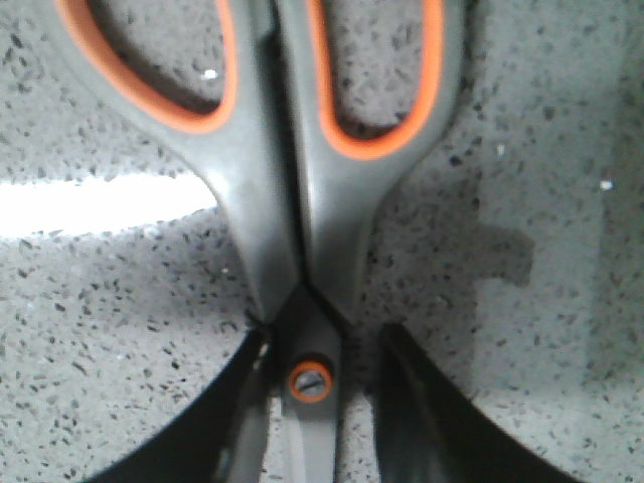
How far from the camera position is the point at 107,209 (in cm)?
11.7

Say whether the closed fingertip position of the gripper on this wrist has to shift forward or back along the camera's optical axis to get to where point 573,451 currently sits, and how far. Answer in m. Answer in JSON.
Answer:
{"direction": "forward", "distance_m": 0.021}

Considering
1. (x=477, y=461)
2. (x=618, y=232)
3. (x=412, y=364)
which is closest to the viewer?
(x=477, y=461)

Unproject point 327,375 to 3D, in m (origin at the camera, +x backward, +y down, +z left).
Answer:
(-0.116, 0.034, 0.000)

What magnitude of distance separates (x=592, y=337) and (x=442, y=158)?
6.1 centimetres

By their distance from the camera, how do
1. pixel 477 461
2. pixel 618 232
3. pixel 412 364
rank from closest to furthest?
pixel 477 461, pixel 412 364, pixel 618 232

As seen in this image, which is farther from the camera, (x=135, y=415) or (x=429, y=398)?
(x=135, y=415)

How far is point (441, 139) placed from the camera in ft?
0.362

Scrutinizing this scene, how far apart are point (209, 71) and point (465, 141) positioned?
57 mm

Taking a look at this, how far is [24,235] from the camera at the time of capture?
0.119m

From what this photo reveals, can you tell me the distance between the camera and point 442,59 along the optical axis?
97mm

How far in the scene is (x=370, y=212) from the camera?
0.109 metres

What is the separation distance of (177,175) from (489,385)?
95 millimetres

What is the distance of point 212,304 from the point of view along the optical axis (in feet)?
0.410

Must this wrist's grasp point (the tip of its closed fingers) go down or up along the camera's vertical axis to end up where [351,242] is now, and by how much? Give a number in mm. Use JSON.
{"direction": "up", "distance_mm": 29}

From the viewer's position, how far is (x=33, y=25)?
0.344 ft

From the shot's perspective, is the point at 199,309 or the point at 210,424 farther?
the point at 199,309

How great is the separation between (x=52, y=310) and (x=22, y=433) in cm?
4.0

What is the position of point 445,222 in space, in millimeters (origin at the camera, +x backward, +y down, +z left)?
(-116, -2, -28)

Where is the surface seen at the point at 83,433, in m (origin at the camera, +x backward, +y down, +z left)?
(-0.137, 0.056, 0.067)

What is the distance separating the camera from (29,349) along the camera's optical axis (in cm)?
12.9

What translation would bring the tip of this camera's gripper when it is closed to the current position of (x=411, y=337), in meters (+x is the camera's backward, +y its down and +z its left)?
(0.007, -0.008, -0.018)

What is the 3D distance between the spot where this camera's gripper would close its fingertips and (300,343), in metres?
0.008

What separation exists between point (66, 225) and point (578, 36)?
12.2 cm

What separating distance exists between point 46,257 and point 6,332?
2.5 cm

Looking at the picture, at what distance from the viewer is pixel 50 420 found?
135 mm

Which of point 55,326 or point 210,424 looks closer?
point 210,424
